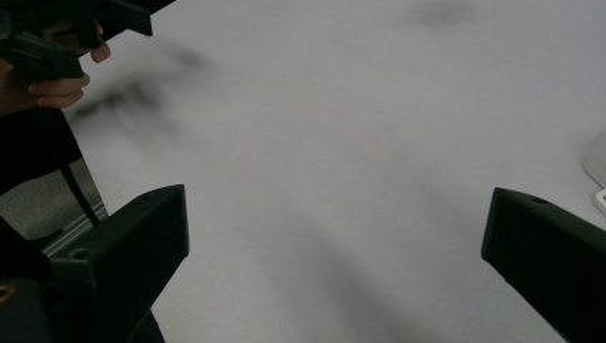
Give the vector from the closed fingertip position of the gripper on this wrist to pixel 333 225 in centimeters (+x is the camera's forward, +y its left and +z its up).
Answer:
(8.3, -1.1, -2.7)

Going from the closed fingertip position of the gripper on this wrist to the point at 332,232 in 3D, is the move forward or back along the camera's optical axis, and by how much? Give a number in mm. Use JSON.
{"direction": "forward", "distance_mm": 80}

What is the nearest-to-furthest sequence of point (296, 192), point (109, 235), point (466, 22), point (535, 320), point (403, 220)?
point (109, 235), point (535, 320), point (403, 220), point (296, 192), point (466, 22)

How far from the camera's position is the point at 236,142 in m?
0.27

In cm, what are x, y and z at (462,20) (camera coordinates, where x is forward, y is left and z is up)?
(27.8, -14.4, 13.6)

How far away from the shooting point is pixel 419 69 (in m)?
0.26

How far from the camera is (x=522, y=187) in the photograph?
0.574ft

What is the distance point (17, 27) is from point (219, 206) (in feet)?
0.73

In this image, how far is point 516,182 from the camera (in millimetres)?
178

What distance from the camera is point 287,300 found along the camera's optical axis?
0.18m

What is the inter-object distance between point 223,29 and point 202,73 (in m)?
0.09

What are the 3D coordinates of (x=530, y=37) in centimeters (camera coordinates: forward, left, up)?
(24.2, -17.9, 10.5)

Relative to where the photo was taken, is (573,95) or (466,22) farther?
(466,22)

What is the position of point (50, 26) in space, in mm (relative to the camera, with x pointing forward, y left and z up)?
(285, 232, 134)

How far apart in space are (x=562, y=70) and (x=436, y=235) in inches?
6.12

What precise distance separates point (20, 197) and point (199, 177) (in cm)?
174.7

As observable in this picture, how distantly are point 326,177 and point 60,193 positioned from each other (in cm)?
163.5

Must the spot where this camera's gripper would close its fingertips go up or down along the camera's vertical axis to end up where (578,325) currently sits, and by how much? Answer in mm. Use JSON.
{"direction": "down", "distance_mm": 26}

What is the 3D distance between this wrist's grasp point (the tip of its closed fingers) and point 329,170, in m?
0.11

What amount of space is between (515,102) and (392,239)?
0.429 ft

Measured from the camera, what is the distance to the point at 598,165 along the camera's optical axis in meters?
0.16

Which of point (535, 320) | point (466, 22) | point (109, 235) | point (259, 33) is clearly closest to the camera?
point (109, 235)

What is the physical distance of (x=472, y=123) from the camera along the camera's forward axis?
21.0 centimetres

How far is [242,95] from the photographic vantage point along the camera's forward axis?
12.03 inches

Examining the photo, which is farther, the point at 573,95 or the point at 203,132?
the point at 203,132

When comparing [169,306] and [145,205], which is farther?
[169,306]

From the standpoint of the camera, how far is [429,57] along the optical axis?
26.1 centimetres
